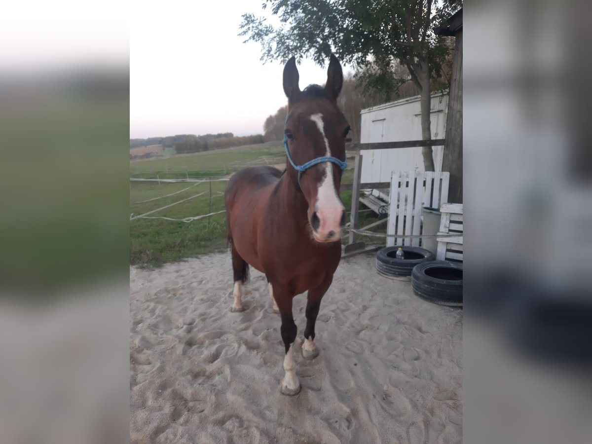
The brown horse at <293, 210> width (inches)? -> 26
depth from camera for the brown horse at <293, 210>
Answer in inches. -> 78
